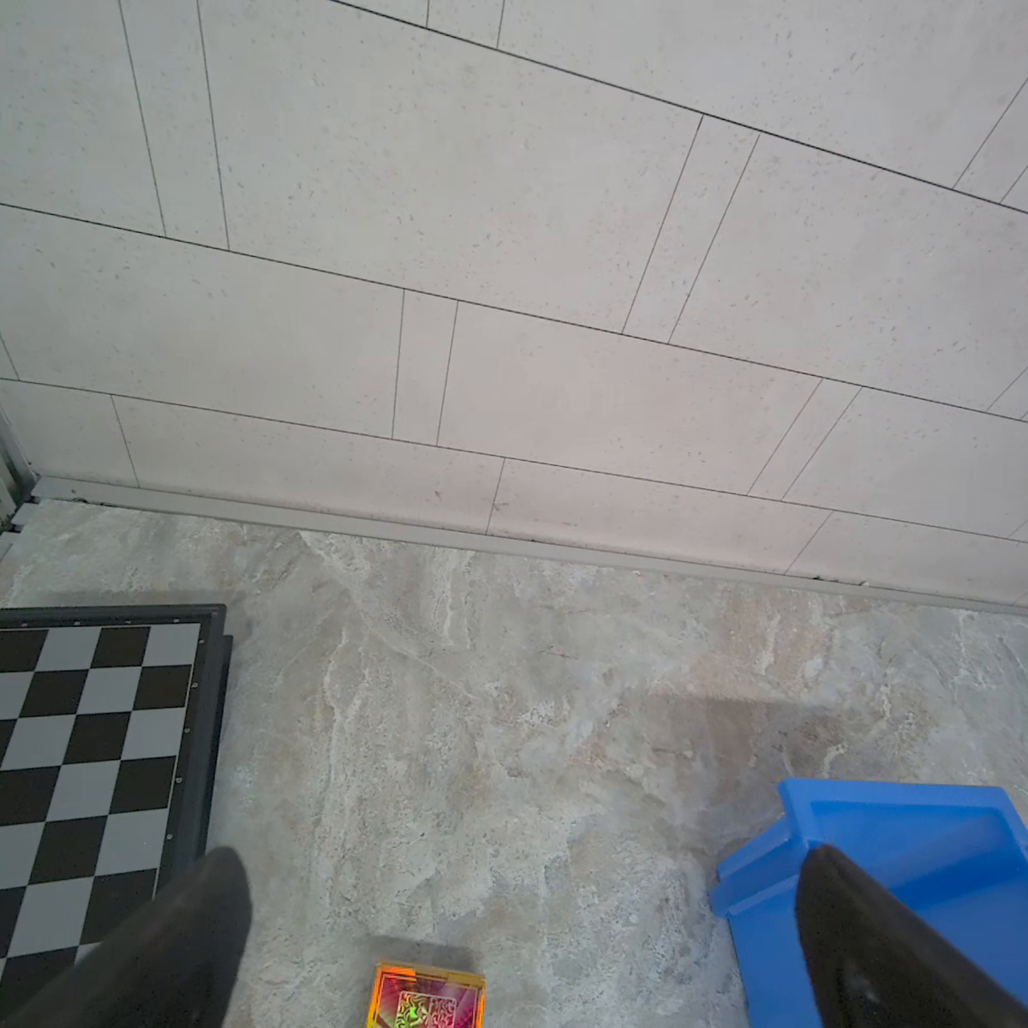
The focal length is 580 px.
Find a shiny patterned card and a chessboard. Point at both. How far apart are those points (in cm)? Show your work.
Shiny patterned card: pixel (408, 990), depth ≈ 28.9 cm
Chessboard: pixel (65, 808), depth ≈ 29.1 cm
Gap across the image ≈ 19.4 cm
Depth gap = 29.1 - 28.9 = 0.2 cm
Straight-line distance = √(gap across the image² + depth gap²) = √(19.4² + 0.2²) = 19.4 cm
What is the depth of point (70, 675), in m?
0.33
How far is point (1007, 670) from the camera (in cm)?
55.4
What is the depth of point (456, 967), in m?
0.32
